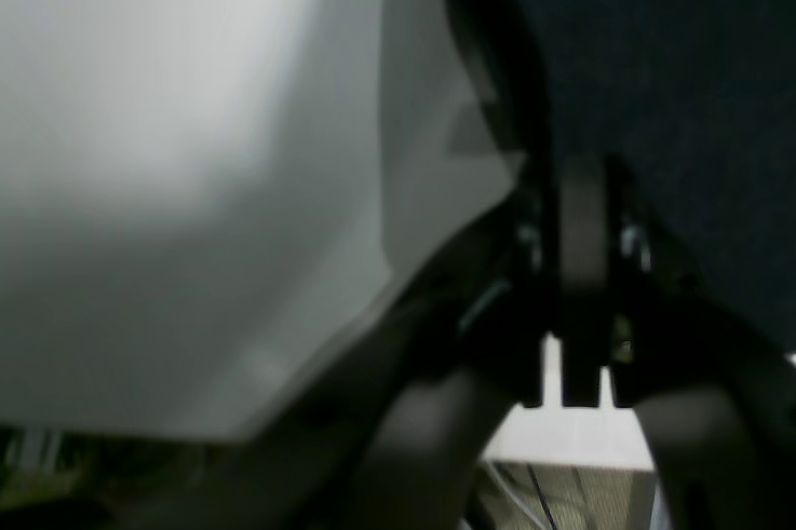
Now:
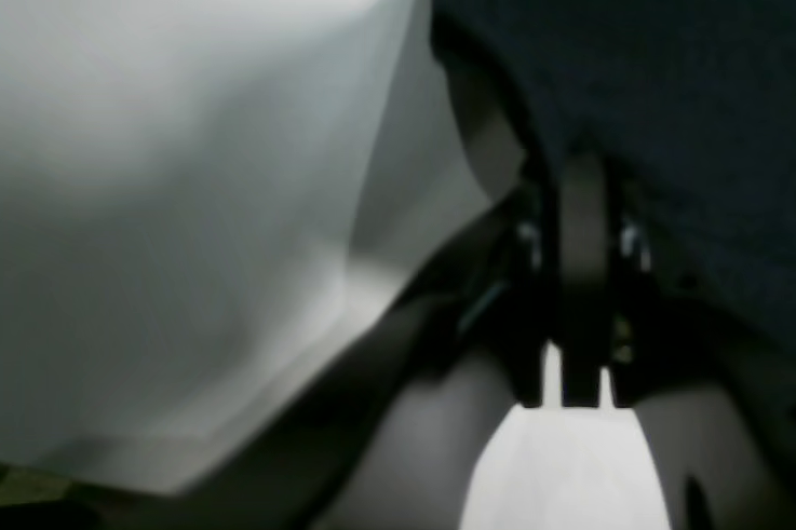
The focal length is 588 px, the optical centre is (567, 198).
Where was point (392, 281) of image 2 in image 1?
[410, 170]
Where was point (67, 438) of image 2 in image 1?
[36, 385]
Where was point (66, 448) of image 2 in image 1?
[36, 397]
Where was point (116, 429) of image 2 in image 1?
[94, 369]
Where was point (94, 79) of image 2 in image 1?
out of view
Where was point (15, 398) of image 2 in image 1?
out of view
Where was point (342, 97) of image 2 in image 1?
out of view
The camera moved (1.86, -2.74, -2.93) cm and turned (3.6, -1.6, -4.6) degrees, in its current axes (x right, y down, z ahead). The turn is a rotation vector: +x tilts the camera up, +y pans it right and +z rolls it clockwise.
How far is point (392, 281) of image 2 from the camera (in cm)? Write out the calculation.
In image 1: (410, 170)
Lens distortion: small
Corrected for the turn = (410, 170) rotated by (-3.6, 1.6, 4.6) degrees = (429, 195)
Disparity in y = 195 − 281 = -86 px
Pixels from centre = 195 − 198 = -3 px
Depth = (focal length × move down − pixels from centre × move ahead) / disparity = (588 × (-2.74) − (-3) × (-2.93)) / (-86) = (-1611.12 − 8.79) / (-86) = -1619.91 / (-86) = 18.8 cm
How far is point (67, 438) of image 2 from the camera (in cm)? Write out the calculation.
In image 1: (36, 385)
Lens distortion: too large to triangulate
Depth ≈ 17.4 cm
